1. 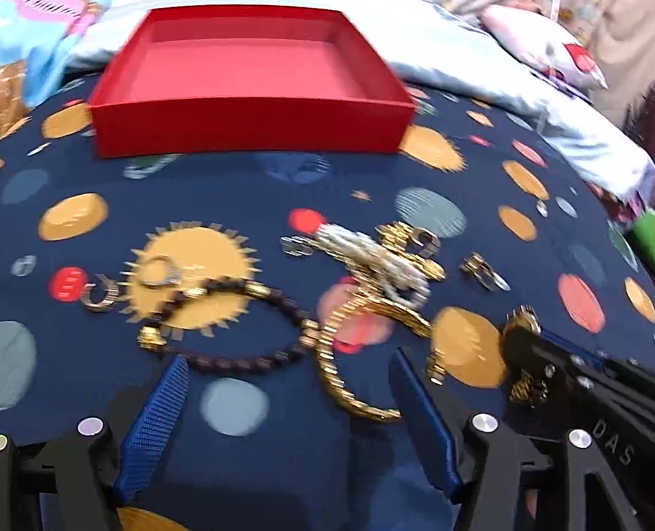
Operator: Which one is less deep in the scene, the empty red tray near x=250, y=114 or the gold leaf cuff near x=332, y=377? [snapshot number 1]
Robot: The gold leaf cuff.
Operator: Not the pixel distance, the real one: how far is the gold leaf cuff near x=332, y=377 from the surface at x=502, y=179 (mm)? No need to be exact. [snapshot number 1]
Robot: About 258 millimetres.
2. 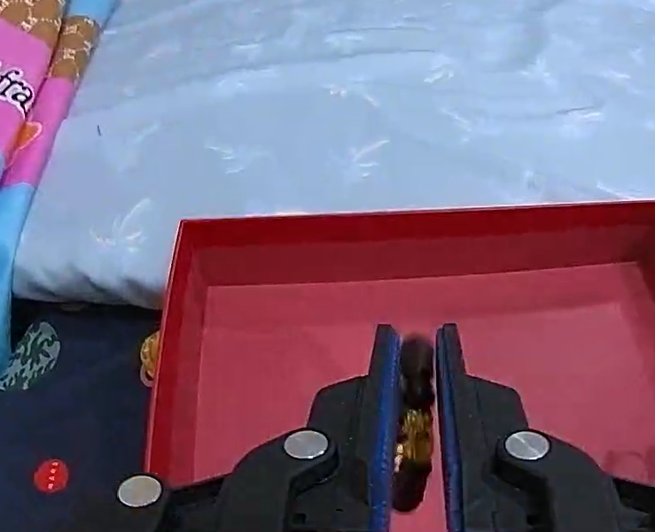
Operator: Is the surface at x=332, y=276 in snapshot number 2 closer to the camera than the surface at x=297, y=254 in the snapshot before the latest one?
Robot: No.
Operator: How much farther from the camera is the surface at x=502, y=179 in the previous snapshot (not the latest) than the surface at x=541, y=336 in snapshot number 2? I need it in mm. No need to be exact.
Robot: 53 millimetres.
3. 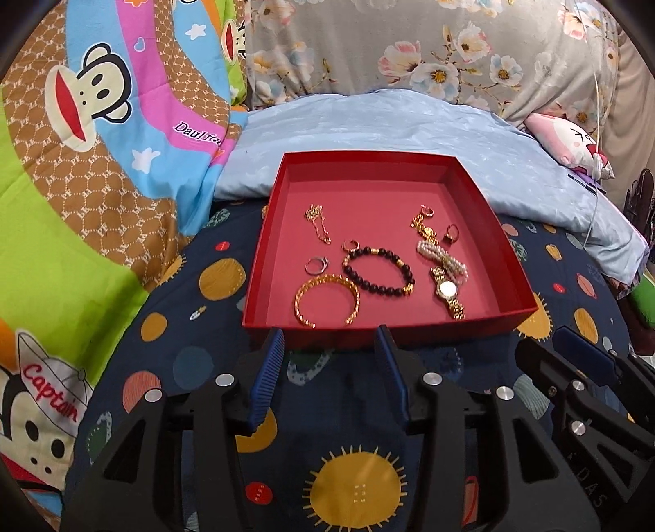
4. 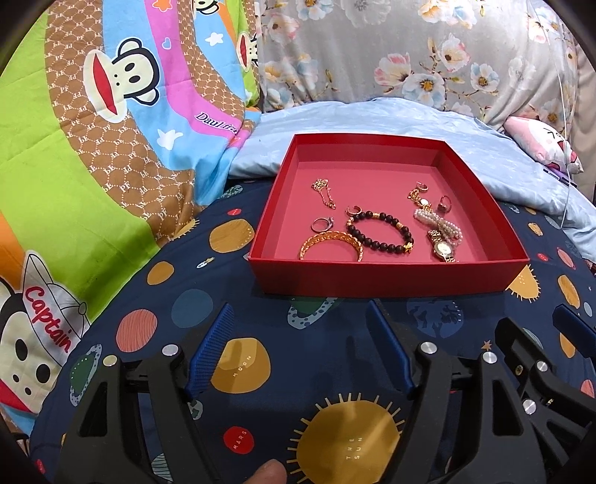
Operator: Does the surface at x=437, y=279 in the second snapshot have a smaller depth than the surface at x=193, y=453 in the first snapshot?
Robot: No.
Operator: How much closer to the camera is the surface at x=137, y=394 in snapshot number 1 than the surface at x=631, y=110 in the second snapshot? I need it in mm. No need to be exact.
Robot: 308 millimetres.
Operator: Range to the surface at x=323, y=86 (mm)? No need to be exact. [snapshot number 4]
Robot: About 913 millimetres.
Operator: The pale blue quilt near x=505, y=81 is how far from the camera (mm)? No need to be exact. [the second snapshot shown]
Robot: About 415 millimetres.
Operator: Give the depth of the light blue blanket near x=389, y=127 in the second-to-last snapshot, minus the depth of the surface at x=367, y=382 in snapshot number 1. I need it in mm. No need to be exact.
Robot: 437 millimetres.
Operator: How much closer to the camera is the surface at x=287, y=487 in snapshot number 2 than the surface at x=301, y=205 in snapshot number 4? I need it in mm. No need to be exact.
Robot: 202 millimetres.
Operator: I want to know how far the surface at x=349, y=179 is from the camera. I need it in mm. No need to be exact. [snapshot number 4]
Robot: About 303 millimetres.
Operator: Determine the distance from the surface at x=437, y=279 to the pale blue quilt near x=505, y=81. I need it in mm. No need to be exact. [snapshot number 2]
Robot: About 237 millimetres.
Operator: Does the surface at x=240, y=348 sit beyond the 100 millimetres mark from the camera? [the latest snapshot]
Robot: Yes.
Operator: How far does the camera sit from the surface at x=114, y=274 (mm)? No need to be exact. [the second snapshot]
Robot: About 280 millimetres.
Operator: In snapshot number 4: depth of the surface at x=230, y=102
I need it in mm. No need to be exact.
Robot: About 531 millimetres.
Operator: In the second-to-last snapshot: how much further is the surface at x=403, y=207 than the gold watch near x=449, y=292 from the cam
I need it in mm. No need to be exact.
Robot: About 84 millimetres.
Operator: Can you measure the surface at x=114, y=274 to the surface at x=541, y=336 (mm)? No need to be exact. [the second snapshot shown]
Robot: About 221 millimetres.
